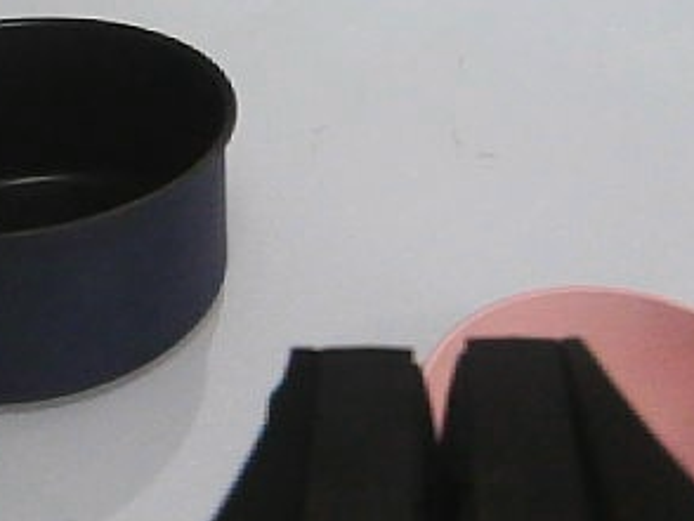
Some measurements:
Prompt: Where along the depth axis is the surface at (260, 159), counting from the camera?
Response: 60.7 centimeters

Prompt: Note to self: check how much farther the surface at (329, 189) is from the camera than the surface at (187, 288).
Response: 11.3 centimeters

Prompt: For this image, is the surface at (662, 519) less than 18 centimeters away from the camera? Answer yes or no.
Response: yes

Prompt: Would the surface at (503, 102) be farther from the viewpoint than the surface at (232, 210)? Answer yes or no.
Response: yes

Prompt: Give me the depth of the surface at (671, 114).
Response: 65.2 centimeters

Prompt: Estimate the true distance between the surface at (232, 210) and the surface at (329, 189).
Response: 5.1 centimeters

